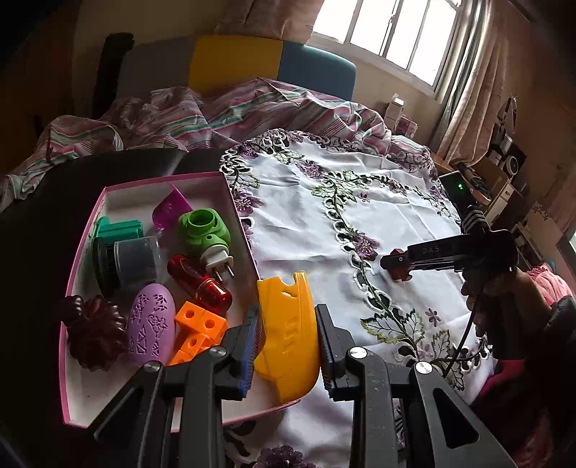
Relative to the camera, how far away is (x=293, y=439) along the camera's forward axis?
12.6 centimetres

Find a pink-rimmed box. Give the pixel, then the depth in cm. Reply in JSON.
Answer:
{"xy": [224, 207], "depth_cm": 28.2}

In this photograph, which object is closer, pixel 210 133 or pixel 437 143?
pixel 210 133

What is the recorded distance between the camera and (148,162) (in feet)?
1.181

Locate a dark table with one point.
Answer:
[43, 223]

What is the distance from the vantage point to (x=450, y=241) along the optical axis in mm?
170

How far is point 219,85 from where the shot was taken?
69.6 centimetres

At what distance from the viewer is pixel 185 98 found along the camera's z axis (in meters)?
0.548

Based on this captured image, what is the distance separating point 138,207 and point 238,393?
0.973 ft

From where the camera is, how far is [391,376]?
0.064 meters

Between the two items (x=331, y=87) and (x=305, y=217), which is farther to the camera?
(x=331, y=87)

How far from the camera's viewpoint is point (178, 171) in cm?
35.4

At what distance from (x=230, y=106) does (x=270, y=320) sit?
0.724 metres

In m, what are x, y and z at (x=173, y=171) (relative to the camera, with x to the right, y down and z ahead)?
(-0.208, -0.149, 0.352)

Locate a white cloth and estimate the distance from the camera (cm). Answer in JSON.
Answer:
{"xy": [324, 201], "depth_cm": 36.9}

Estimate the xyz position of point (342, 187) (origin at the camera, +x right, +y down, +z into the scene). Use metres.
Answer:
(0.115, -0.129, 0.424)

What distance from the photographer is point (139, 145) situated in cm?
45.2

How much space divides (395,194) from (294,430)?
502 mm

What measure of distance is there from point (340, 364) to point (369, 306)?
184 mm

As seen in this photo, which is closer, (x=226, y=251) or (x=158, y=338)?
(x=158, y=338)
